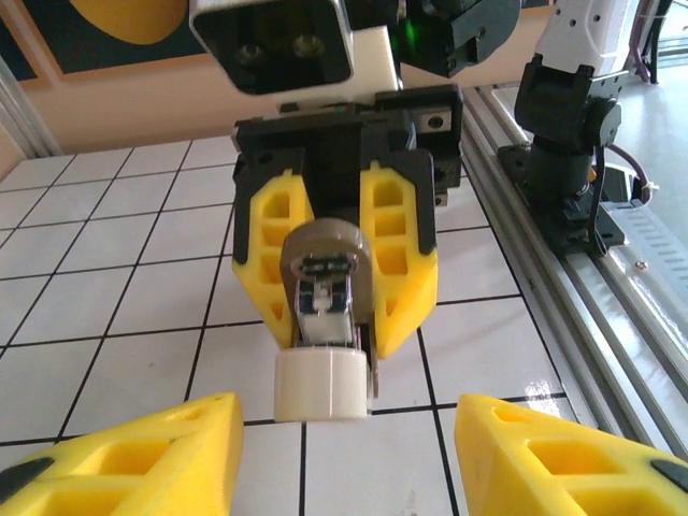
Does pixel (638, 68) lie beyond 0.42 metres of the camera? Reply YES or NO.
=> YES
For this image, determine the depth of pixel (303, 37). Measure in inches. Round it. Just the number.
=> 5
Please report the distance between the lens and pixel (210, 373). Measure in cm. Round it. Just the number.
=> 37
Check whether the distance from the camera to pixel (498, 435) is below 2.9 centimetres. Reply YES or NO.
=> NO
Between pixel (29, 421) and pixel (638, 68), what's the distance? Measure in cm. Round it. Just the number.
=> 89
